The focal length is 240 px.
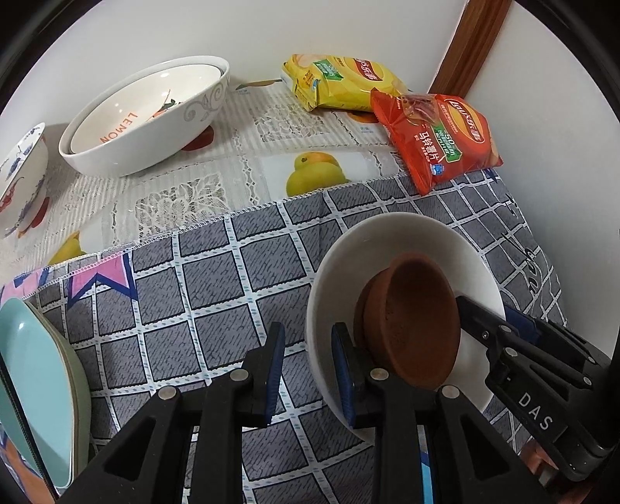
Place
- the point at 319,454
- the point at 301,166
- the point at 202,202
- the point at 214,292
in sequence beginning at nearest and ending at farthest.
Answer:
the point at 319,454
the point at 214,292
the point at 202,202
the point at 301,166

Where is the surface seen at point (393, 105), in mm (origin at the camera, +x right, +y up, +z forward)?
(87, 165, 186)

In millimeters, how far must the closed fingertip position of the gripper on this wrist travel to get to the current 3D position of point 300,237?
70

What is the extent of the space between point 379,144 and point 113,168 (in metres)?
0.269

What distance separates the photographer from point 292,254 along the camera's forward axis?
16.4 cm

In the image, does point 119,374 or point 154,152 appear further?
point 154,152

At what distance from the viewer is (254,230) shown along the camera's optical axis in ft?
0.548

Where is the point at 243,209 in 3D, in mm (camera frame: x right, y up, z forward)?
(-48, 46, 173)

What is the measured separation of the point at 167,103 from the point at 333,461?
0.389 metres

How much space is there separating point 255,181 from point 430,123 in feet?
0.583

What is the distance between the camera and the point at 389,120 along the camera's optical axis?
19.3 cm

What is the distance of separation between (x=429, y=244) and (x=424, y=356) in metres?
0.066

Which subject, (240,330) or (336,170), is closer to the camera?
(240,330)

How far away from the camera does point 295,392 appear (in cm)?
13.2

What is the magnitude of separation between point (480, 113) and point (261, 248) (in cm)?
32.6

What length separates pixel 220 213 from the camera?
169 millimetres

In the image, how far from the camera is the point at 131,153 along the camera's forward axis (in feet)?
0.432

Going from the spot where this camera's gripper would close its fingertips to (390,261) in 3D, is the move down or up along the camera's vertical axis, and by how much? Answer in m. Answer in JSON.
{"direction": "up", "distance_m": 0.039}

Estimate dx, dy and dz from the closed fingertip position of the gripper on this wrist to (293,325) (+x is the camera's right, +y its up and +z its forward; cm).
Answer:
(-0.8, 0.0, 1.6)

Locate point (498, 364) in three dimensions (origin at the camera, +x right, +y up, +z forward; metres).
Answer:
(0.093, -0.046, 0.081)

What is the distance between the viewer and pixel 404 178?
0.213m

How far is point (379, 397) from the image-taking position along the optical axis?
0.068m

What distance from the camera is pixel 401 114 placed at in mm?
185

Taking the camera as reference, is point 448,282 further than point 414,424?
Yes

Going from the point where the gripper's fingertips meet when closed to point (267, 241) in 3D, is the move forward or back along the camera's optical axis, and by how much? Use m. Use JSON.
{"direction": "forward", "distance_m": 0.035}

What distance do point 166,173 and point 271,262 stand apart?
0.132 metres

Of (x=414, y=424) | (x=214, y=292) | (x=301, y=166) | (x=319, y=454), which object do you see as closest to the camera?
(x=414, y=424)
